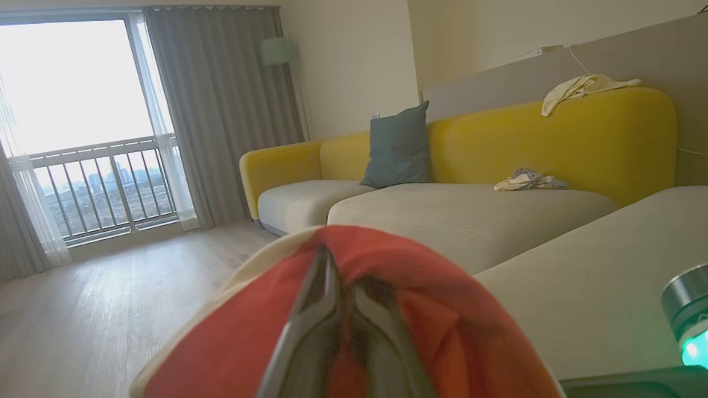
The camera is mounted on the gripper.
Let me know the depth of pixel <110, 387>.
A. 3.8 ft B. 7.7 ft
A
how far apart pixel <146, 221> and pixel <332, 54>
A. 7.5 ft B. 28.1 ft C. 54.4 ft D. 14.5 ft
A
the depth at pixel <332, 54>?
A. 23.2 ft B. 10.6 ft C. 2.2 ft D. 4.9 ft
B
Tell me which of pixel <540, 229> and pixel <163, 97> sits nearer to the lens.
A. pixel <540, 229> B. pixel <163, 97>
A
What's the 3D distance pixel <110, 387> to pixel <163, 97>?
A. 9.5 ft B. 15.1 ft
A
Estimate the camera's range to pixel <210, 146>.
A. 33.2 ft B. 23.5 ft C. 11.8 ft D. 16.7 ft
C
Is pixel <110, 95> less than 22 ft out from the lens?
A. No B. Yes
B
